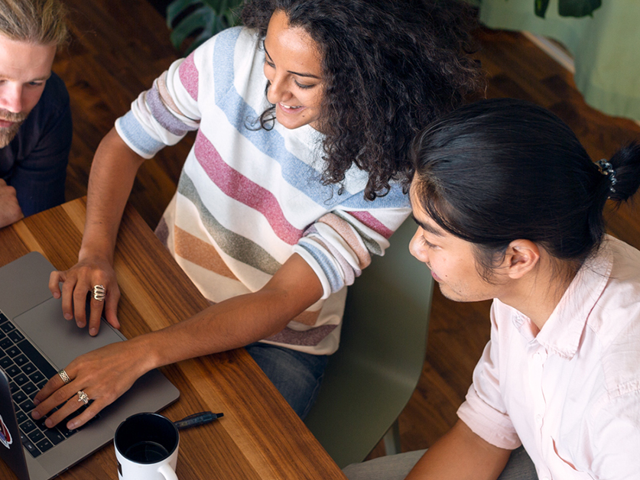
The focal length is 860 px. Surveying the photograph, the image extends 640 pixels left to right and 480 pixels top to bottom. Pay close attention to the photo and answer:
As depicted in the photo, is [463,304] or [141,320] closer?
[141,320]

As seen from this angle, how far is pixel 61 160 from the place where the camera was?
1.86m

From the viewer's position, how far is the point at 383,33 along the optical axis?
1.32m

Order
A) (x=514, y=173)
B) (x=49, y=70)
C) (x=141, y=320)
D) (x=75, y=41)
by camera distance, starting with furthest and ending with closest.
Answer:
(x=75, y=41) → (x=49, y=70) → (x=141, y=320) → (x=514, y=173)

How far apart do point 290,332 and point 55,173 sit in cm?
67

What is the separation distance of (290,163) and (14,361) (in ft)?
1.87

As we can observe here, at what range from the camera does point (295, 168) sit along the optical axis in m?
1.50

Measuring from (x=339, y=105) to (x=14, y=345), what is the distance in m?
0.62

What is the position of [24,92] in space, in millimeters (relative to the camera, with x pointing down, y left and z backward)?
(-280, 559, -1606)

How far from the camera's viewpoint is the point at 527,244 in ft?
3.61

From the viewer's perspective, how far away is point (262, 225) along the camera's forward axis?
1.60 m

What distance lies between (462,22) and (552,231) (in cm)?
48

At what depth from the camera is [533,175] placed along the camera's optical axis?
1052 mm

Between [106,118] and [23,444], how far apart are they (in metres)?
1.93

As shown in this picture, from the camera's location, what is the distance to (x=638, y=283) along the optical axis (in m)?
1.13

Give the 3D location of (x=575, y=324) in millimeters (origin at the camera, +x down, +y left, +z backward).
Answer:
(109, -328, -1134)

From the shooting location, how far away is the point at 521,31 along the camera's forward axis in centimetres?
349

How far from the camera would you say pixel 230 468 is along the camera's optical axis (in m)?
1.12

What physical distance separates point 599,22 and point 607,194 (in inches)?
83.7

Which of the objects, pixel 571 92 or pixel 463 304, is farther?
pixel 571 92

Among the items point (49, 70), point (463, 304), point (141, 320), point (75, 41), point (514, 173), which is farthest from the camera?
point (75, 41)

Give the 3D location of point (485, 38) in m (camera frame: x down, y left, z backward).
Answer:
(-0.80, -0.66, -3.47)

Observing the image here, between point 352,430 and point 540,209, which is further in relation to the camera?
point 352,430
